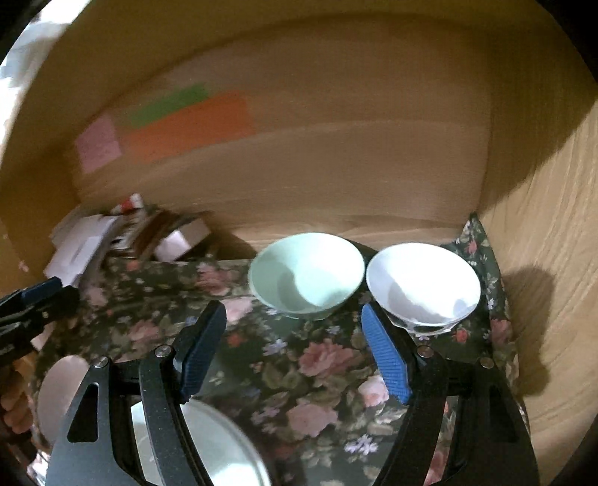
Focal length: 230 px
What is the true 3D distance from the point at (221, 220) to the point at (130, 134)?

21.7 centimeters

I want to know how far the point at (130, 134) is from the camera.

26.7 centimeters

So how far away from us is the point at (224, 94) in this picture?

22.9 centimeters

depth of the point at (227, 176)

30.5 centimeters

